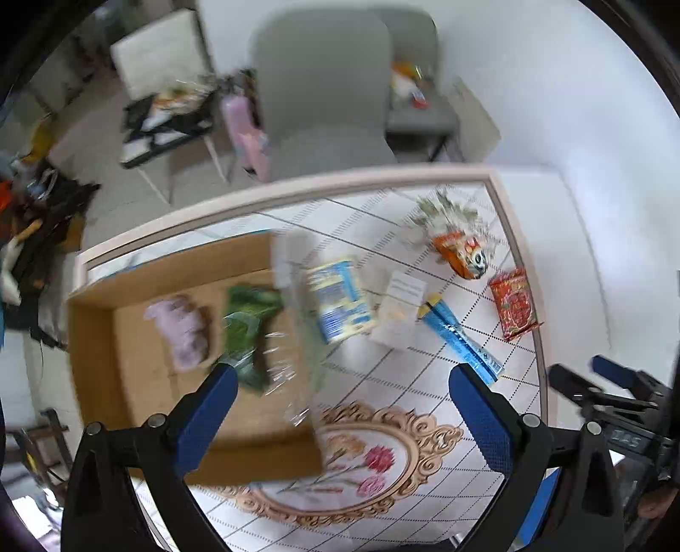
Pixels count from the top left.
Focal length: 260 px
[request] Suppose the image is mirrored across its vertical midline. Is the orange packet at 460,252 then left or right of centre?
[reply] left
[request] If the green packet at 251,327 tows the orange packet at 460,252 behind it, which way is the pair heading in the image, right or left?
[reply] left
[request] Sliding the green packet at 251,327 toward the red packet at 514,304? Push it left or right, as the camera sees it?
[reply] right
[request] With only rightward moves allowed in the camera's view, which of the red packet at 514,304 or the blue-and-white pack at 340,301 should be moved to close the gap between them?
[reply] the blue-and-white pack
